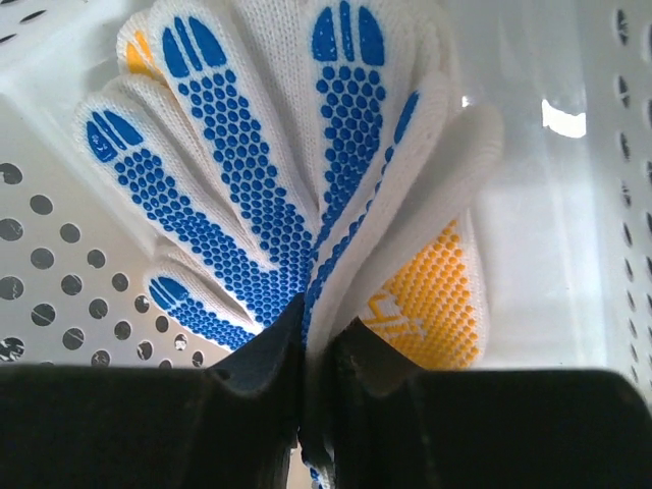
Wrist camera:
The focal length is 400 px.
When the yellow-dotted glove located at (433, 307) and the basket located at (61, 295) are compared by distance to the fingertips, the closer is the yellow-dotted glove.
The left/right displacement of the blue-dotted glove located at (255, 204) relative to the tool tip is twenty-one millimetres left.
In the pointing direction, the distance still to close between the jaws and the blue-dotted glove located at (255, 204) is fifteen millimetres.
